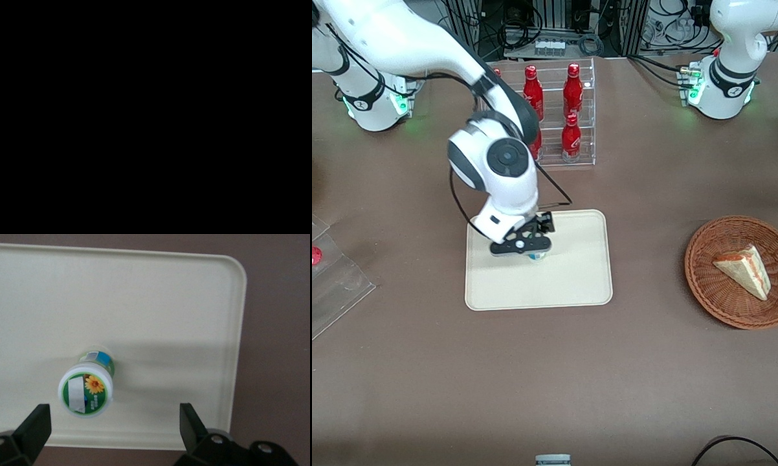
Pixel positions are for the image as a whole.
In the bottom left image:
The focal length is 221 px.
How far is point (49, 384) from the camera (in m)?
0.300
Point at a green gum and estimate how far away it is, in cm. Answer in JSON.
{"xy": [86, 389], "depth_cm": 20.8}
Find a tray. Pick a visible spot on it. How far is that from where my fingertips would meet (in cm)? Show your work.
Where the fingertips would meet: pixel (116, 405), depth ≈ 15.5 cm
Tray: pixel (173, 306), depth ≈ 29.1 cm
Ahead = object depth − fingertip depth = 29.1 − 15.5 = 13.6 cm
Right of the fingertips ≈ 6.7 cm
Down from the fingertips ≈ -8.4 cm
Straight-line distance = √(ahead² + right² + down²) = √(13.6² + 6.7² + (-8.4)²) = 17.3 cm
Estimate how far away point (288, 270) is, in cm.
29.1
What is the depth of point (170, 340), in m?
0.297
